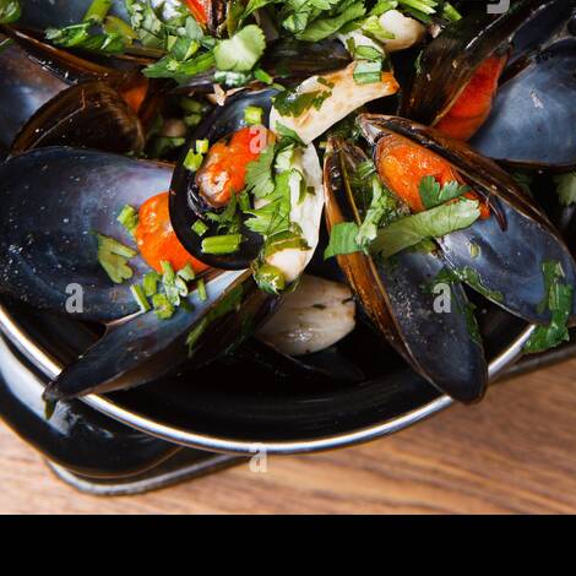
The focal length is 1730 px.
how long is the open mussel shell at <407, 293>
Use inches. The overall length of the open mussel shell at <407, 293> works out to 2.4in.
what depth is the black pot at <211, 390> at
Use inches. From the lens, the black pot at <211, 390> is about 14.6in away.
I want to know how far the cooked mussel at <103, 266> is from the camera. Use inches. The cooked mussel at <103, 266> sits 14.5in from the camera.
